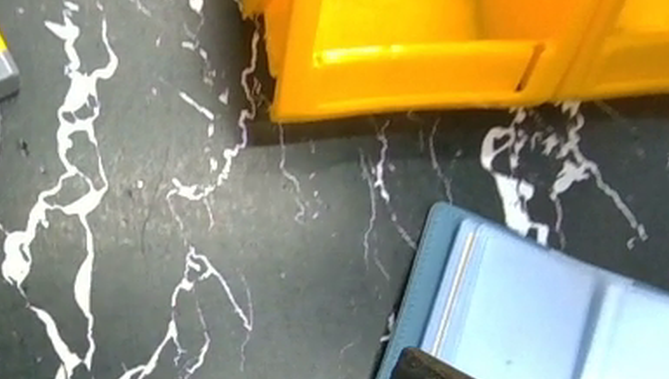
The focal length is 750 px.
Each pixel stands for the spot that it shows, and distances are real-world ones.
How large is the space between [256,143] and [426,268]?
91 millimetres

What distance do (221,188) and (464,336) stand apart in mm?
121

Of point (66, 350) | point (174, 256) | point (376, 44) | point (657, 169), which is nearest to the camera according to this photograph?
point (66, 350)

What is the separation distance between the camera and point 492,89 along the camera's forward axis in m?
0.328

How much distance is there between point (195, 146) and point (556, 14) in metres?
0.149

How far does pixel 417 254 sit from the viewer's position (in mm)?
339

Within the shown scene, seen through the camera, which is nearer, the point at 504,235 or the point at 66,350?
the point at 66,350

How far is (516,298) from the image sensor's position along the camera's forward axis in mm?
345

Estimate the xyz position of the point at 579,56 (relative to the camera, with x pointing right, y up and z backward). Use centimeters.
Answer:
(9.3, 5.1, -32.8)

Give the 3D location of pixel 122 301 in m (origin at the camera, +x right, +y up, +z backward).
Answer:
(-0.084, -0.044, -0.288)

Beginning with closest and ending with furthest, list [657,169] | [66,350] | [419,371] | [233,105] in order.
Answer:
[419,371] → [66,350] → [233,105] → [657,169]

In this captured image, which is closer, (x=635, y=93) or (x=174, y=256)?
(x=174, y=256)

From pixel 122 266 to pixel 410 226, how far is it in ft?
0.417

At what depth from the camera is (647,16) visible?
403 millimetres

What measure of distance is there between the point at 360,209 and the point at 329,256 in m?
0.025

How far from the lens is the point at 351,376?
12.56 inches

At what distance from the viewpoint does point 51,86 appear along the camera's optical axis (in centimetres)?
29.3

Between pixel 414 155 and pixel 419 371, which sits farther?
pixel 414 155

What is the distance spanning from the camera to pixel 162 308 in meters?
0.294

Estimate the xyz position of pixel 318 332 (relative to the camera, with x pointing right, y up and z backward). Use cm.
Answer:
(-0.7, -6.0, -31.7)

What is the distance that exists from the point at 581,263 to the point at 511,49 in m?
0.109

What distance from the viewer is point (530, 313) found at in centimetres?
34.6

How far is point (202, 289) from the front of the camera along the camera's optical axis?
302mm
